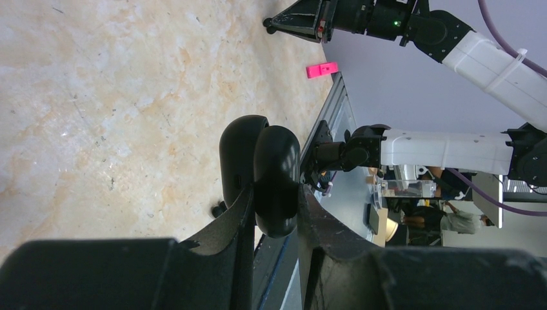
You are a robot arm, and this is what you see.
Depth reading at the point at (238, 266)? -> Depth: 7.6cm.
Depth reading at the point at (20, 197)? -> Depth: 19.6cm.
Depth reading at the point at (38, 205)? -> Depth: 20.4cm.
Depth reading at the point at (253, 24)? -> Depth: 45.0cm.
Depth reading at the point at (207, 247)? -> Depth: 7.2cm.
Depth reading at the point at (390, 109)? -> Depth: 82.6cm.
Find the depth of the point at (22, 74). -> 20.0cm, roughly.
